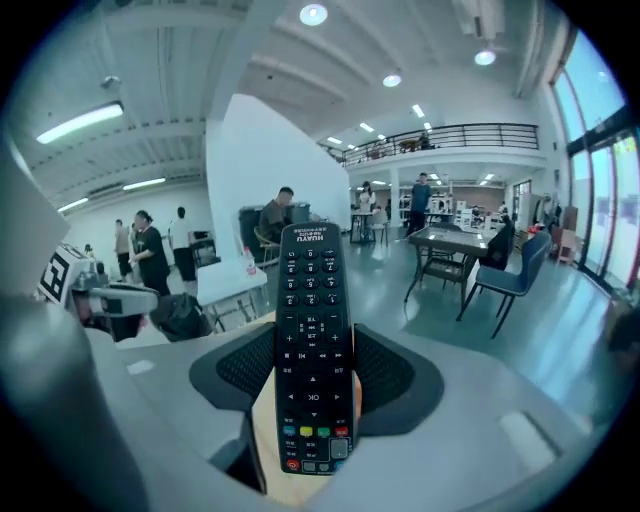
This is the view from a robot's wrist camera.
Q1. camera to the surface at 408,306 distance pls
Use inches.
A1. 49.1in

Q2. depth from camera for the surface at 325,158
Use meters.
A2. 3.859m

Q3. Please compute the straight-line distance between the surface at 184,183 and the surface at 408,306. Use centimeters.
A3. 563.1cm

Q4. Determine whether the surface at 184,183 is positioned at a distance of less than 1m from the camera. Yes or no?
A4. no

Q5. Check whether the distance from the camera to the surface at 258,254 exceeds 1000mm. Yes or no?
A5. yes

